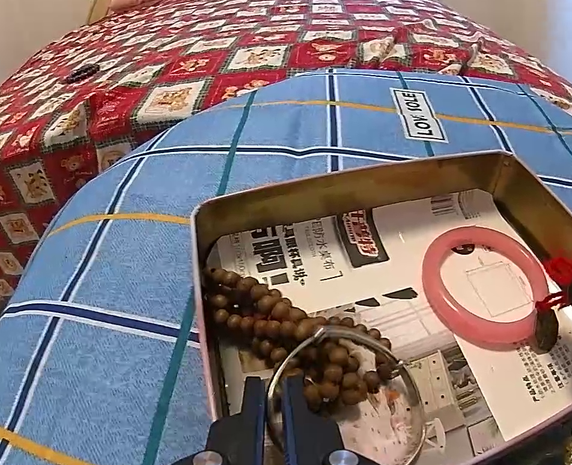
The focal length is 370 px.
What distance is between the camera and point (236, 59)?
1.578ft

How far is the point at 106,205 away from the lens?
245 mm

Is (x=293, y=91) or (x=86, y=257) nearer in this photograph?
(x=86, y=257)

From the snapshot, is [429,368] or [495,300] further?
[495,300]

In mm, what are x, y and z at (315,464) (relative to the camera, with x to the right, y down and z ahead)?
(7, 52, 72)

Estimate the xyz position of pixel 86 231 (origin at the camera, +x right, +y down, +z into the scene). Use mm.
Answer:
(-136, -5, 229)

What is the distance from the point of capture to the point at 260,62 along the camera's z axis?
0.467 meters

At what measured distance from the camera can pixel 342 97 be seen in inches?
13.09

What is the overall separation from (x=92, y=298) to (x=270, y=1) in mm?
1104

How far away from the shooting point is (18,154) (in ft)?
1.464

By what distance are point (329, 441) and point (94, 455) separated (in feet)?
0.364

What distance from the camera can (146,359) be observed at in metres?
0.161

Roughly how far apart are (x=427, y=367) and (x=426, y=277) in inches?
1.97

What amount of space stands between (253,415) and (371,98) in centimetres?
31.4

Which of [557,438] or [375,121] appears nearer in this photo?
[557,438]

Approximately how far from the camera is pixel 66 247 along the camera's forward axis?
222 millimetres

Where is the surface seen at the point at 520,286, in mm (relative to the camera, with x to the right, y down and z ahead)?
(135, 25, 180)

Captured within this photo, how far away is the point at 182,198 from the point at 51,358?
13.4 centimetres

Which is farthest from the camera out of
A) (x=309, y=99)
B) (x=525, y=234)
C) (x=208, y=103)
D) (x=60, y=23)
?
(x=60, y=23)

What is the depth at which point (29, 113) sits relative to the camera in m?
0.529

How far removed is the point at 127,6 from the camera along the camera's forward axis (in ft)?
4.916

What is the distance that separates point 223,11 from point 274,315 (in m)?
1.055

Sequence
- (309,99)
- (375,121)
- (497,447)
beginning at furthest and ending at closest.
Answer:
(309,99) > (375,121) > (497,447)
